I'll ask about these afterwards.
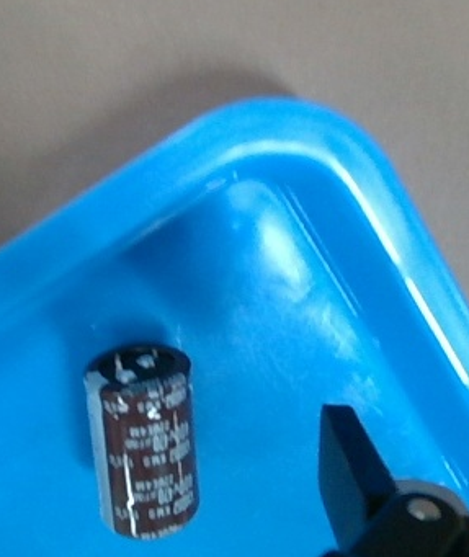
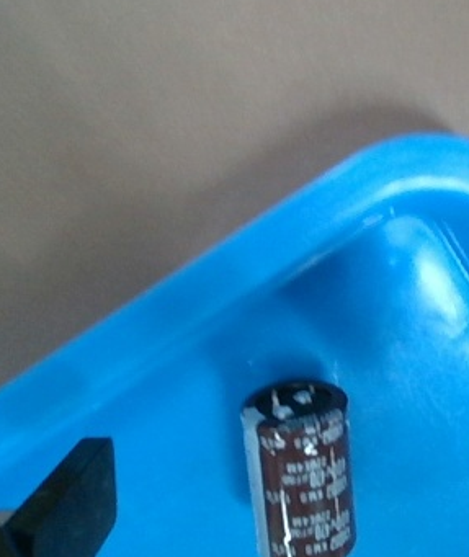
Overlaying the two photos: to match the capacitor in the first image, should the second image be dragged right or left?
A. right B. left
B.
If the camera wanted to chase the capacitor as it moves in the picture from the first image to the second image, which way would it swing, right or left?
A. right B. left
A.
